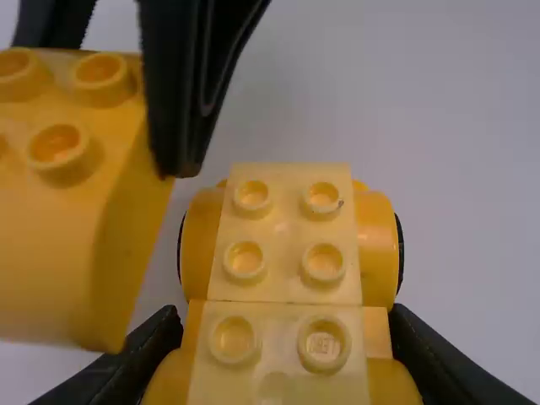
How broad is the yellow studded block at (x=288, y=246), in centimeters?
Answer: Approx. 3.0 centimeters
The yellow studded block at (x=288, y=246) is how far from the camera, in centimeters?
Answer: Approx. 7.0 centimeters
